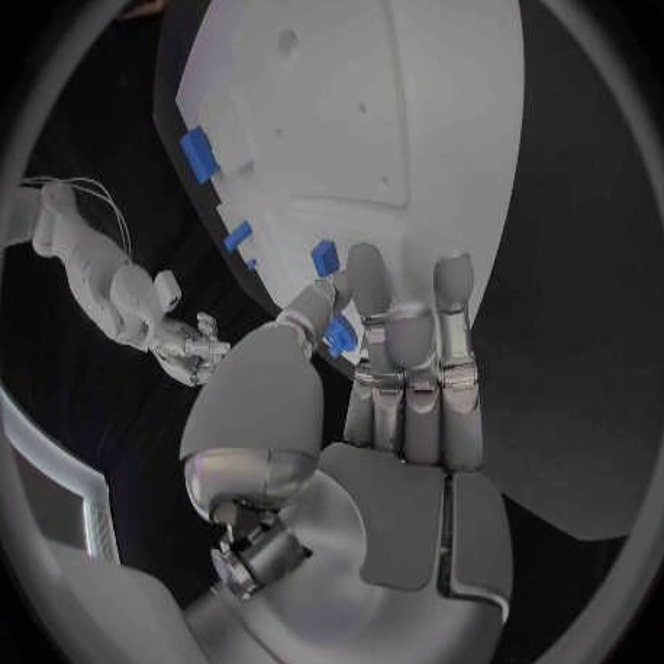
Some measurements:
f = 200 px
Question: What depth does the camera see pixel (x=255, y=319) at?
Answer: 94.8cm.

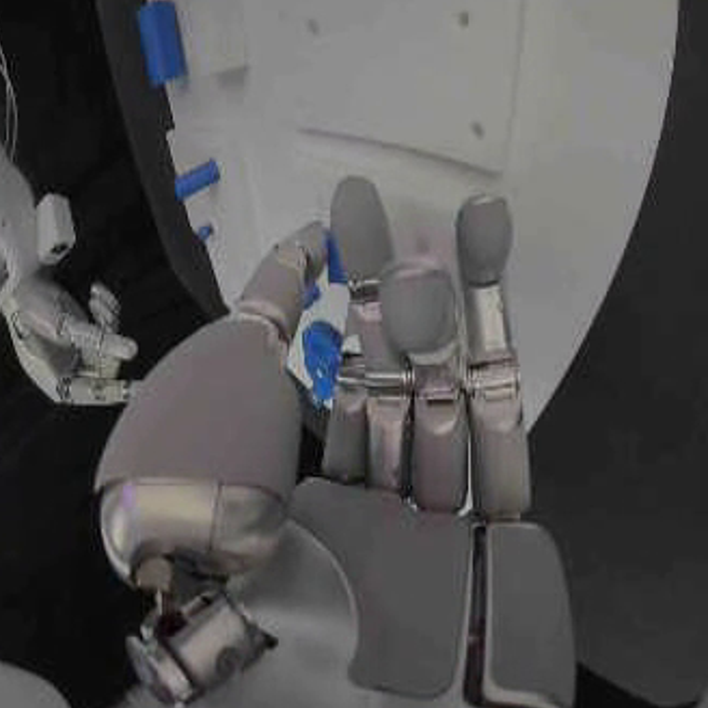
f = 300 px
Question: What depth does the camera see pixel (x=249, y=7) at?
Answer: 11.4cm.

